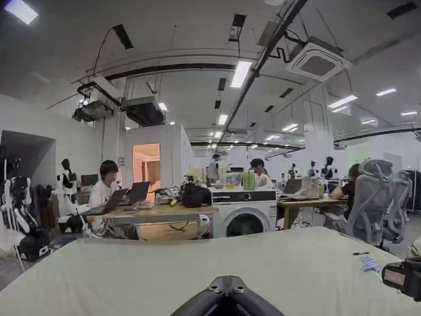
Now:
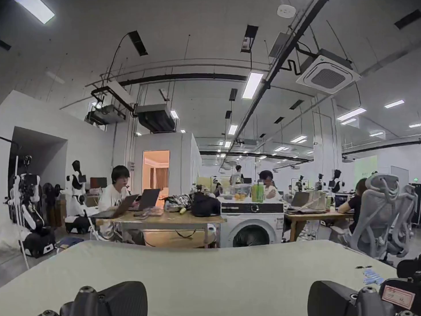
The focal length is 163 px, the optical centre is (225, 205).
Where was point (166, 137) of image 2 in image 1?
[156, 130]
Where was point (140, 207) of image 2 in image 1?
[130, 201]
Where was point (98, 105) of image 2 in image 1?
[85, 102]
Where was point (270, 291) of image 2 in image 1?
[266, 281]
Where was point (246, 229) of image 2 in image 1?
[239, 217]
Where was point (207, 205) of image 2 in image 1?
[198, 196]
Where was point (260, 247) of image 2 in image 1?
[254, 236]
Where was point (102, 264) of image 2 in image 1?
[94, 262]
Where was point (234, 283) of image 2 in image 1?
[229, 274]
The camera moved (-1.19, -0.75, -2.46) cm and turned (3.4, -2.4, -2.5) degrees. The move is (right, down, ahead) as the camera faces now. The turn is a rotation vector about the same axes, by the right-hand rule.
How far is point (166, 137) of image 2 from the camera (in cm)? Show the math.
Same point in image 1: (156, 130)
Lens distortion: too large to triangulate
Depth by eye ~ 578.5 cm
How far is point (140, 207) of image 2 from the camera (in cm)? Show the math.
Same point in image 1: (130, 201)
Lens distortion: too large to triangulate
Depth by eye ~ 134.2 cm
